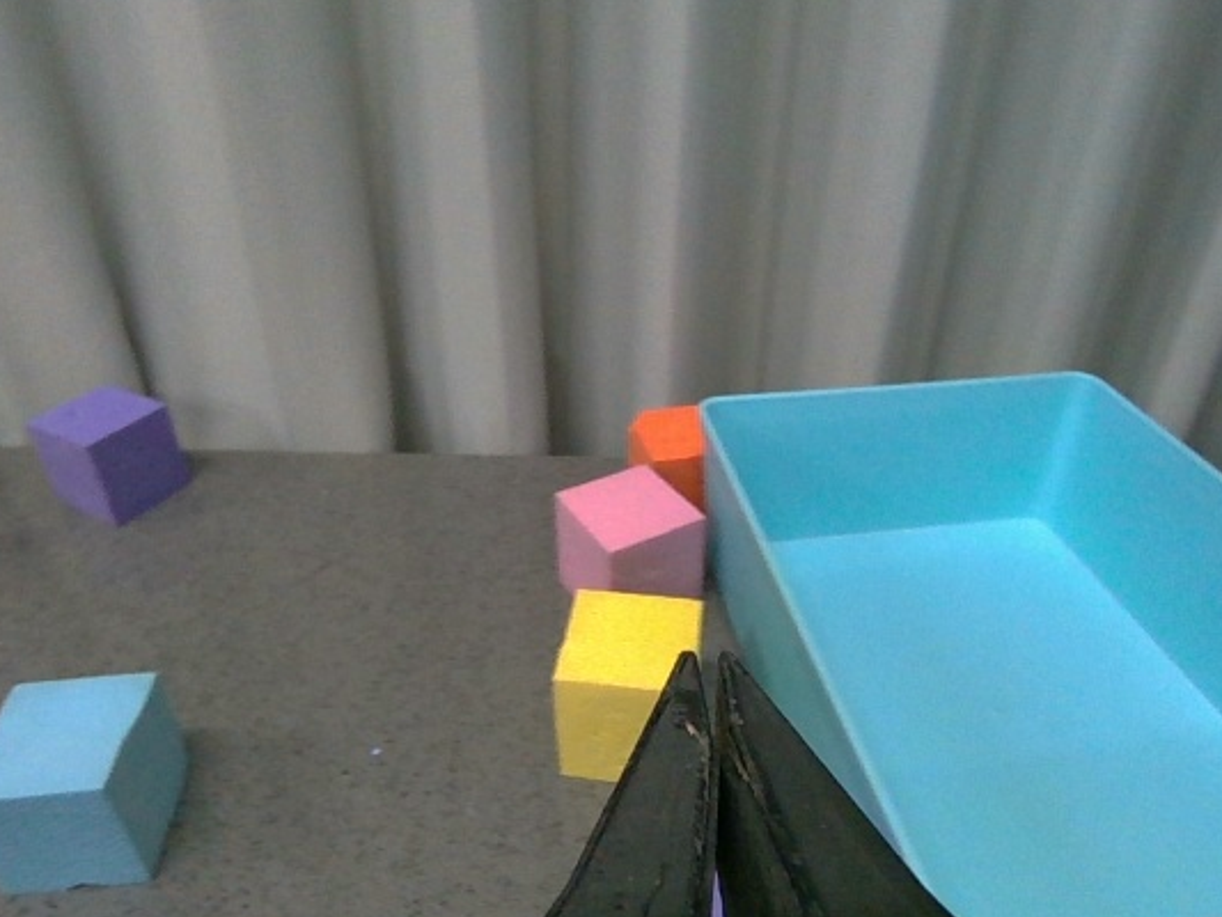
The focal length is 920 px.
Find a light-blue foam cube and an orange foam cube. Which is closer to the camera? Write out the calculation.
Light-blue foam cube: pixel (65, 803), depth ~ 33.6 cm
Orange foam cube: pixel (666, 436), depth ~ 55.6 cm
Depths: 33.6 < 55.6
Closer: light-blue foam cube
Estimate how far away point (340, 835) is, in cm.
38.7
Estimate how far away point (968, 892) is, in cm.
36.3
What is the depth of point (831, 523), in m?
0.559
